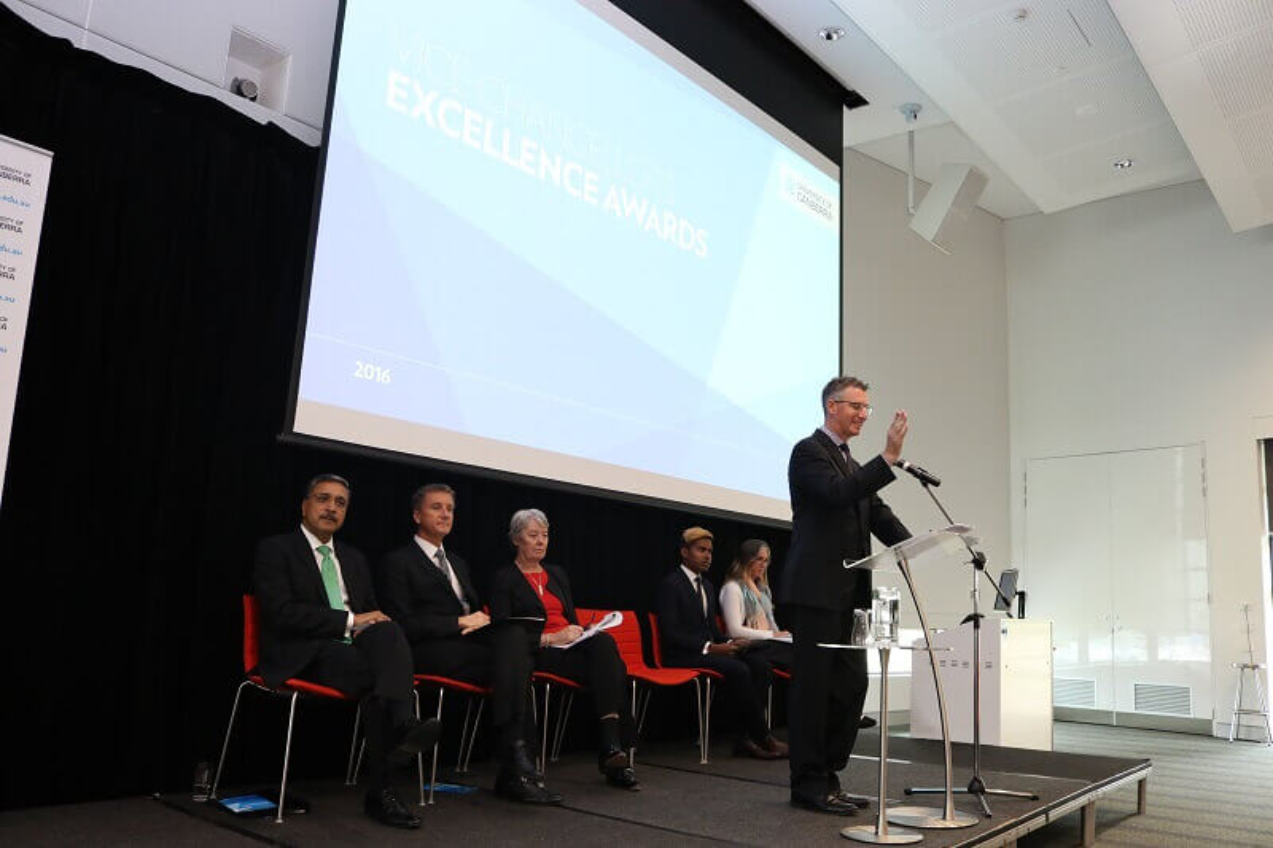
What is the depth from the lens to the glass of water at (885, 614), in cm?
288.1
